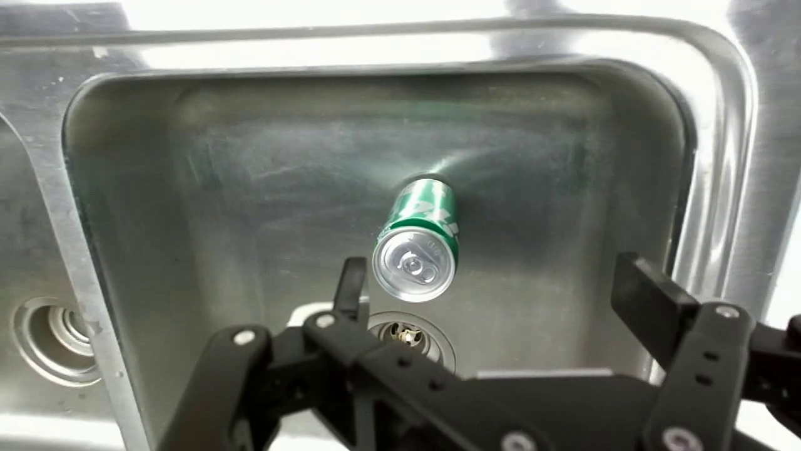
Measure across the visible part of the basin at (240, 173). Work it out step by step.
Physical size: about 35.7 cm
Opposite edges: (94, 263), (686, 186)
Size in pixels = sqrt((686 - 94)^2 + (263 - 186)^2) = 597 px
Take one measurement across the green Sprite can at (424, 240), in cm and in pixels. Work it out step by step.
Physical size: about 5.0 cm
Opposite edges: (380, 232), (458, 247)
Size in pixels = sqrt((458 - 380)^2 + (247 - 232)^2) = 79 px
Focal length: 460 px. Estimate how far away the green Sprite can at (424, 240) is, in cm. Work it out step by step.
Distance from the camera = focal length * physical size / size in pixels = 460 * 5.0 / 79 = 29.1 cm
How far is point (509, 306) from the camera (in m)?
0.403
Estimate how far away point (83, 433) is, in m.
0.508
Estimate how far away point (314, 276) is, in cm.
41.9
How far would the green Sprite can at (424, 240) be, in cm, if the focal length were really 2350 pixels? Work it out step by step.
Distance from the camera = focal length * physical size / size in pixels = 2350 * 5.0 / 79 = 148.7 cm
